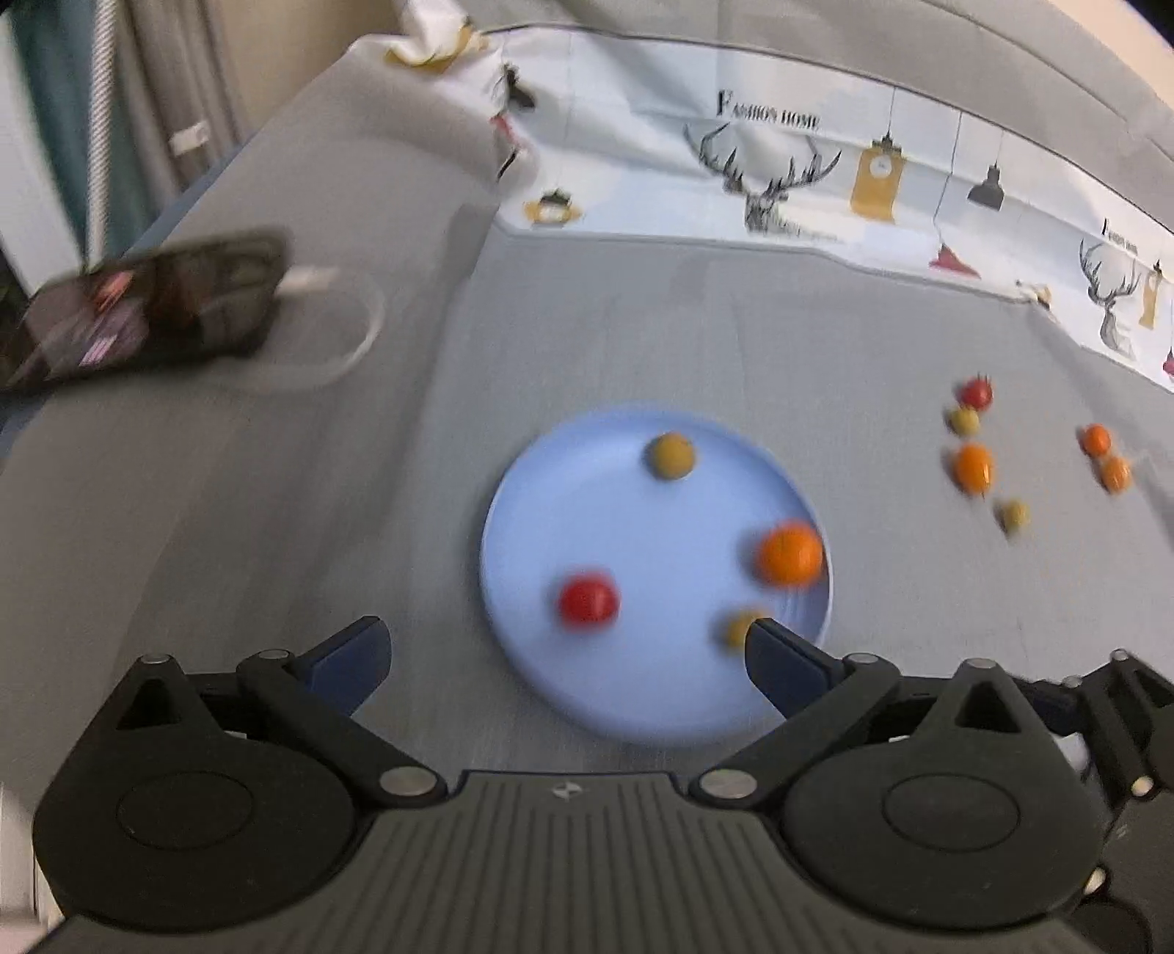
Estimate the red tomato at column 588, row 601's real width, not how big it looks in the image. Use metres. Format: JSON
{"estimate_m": 0.030}
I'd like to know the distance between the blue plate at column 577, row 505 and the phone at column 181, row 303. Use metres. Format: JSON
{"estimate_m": 0.232}
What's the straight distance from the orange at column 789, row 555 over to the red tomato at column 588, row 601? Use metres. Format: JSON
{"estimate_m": 0.112}
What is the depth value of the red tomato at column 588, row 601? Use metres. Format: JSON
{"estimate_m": 0.267}
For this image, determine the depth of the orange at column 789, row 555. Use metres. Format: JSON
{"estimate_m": 0.279}
